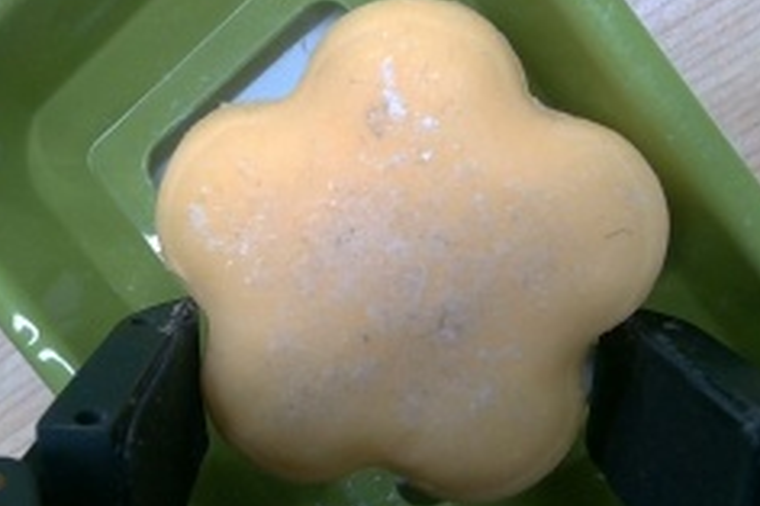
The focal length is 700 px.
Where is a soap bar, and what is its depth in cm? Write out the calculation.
Position in the image: (417, 223)
Edges: (242, 447), (541, 105)
Apparent size = √((541 − 242)² + (447 − 105)²) = 454 px
Physical size ≈ 5.0 cm
Depth = focal length × physical size / apparent size = 700 × 5.0 / 454 = 7.7 cm
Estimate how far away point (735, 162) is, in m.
0.083
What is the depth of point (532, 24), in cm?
9.4
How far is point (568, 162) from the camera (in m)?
0.072
